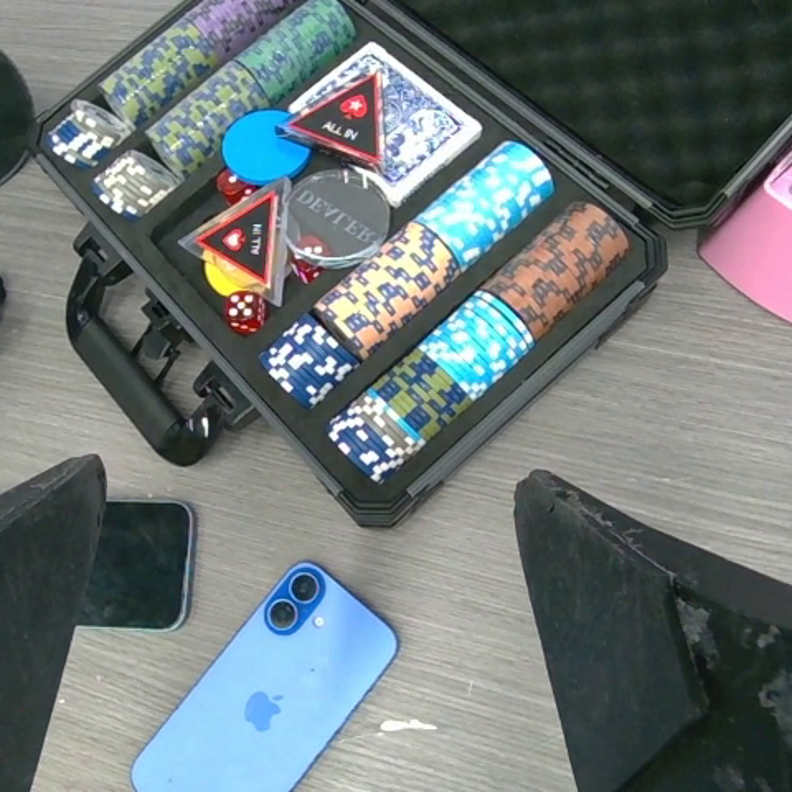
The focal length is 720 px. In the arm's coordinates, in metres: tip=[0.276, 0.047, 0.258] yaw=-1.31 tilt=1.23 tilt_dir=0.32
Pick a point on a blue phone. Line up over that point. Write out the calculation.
Blue phone: at (249, 730)
Spot straight below the gripper: (387, 586)
Offset right in the image: about -0.072 m
Offset up in the image: about -0.071 m
Image right, in the arm's axes = (cos(yaw), sin(yaw)) = (cos(-1.31), sin(-1.31)) = (0.258, -0.966)
Image up, in the arm's axes = (-sin(yaw), cos(yaw)) = (0.966, 0.258)
Move = offset right * image right + offset up * image up = -0.072 * (0.258, -0.966) + (-0.071) * (0.966, 0.258) = (-0.087, 0.051) m
Target = tip + move = (0.276, 0.047) + (-0.087, 0.051) = (0.189, 0.098) m
Distance to move = sqrt((-0.087)^2 + 0.051^2) = 0.101 m
Lined up to begin with (within 0.02 m)? 0.101 >= 0.02, so no
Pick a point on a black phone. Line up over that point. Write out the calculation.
Black phone: at (142, 565)
Spot straight below the gripper: (387, 586)
Offset right in the image: about -0.135 m
Offset up in the image: about 0.012 m
Image right, in the arm's axes = (cos(yaw), sin(yaw)) = (cos(-1.31), sin(-1.31)) = (0.258, -0.966)
Image up, in the arm's axes = (-sin(yaw), cos(yaw)) = (0.966, 0.258)
Move = offset right * image right + offset up * image up = -0.135 * (0.258, -0.966) + 0.012 * (0.966, 0.258) = (-0.023, 0.134) m
Target = tip + move = (0.276, 0.047) + (-0.023, 0.134) = (0.253, 0.181) m
Distance to move = sqrt((-0.023)^2 + 0.134^2) = 0.136 m
Lined up to begin with (within 0.02 m)? 0.136 >= 0.02, so no
